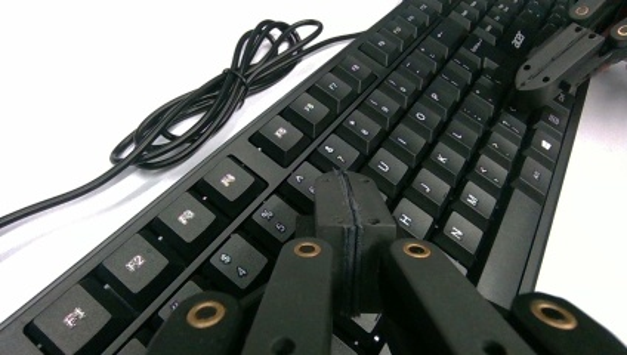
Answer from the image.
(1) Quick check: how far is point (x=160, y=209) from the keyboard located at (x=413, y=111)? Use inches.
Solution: Approx. 4.6 inches.
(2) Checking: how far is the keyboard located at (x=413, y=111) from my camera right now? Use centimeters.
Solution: Approx. 15.2 centimeters.
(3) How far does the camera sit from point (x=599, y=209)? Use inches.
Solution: Approx. 6.6 inches.
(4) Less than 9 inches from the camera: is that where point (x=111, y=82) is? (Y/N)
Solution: Y.
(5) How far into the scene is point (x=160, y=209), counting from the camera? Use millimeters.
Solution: Approx. 105 millimeters.
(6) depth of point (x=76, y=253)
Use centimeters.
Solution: Approx. 11.0 centimeters.
